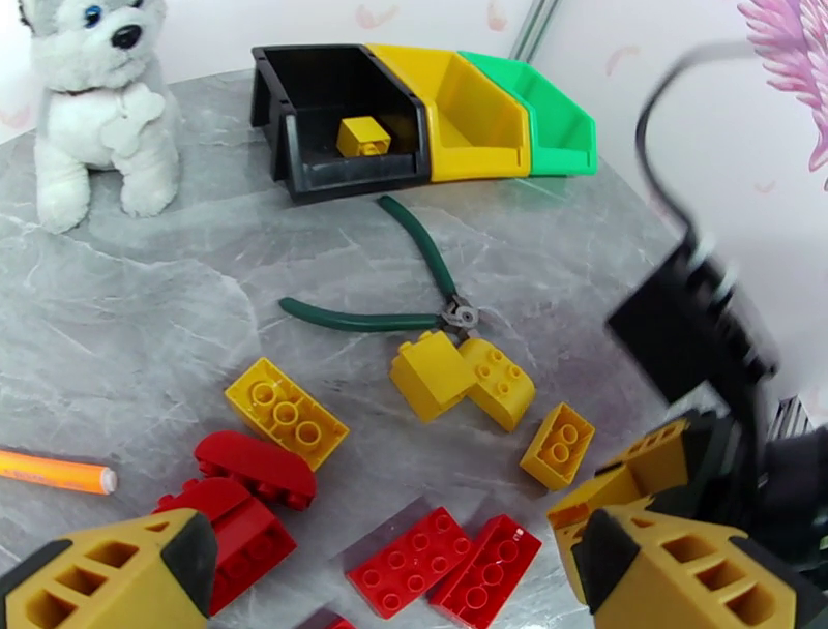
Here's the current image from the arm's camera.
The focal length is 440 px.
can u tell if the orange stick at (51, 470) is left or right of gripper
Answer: left
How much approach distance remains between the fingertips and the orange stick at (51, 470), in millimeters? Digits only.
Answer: 54
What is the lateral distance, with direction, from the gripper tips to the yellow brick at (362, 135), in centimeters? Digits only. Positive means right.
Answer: -3.5
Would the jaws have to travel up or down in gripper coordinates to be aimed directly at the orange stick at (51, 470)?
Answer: down
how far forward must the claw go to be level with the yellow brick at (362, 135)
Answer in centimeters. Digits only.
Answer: 33.2
